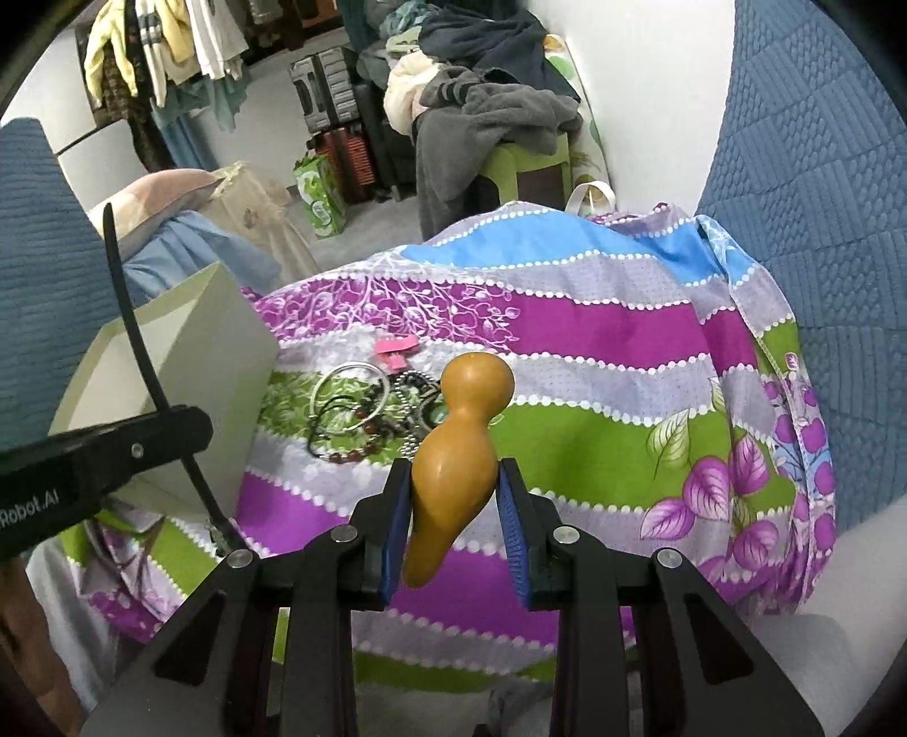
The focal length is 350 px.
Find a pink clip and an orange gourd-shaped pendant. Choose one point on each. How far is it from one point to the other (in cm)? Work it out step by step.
Pink clip: at (394, 346), depth ≈ 27.3 cm
Orange gourd-shaped pendant: at (454, 448), depth ≈ 10.9 cm
Difference in the image plane ≈ 6.6 cm
Depth difference = 27.3 - 10.9 = 16.4 cm
Total distance = √(difference in the image plane² + depth difference²) = √(6.6² + 16.4²) = 17.7 cm
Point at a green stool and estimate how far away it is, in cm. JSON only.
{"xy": [528, 165], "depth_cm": 58.1}
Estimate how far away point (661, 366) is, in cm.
23.3
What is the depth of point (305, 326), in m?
0.319
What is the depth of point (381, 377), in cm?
25.9
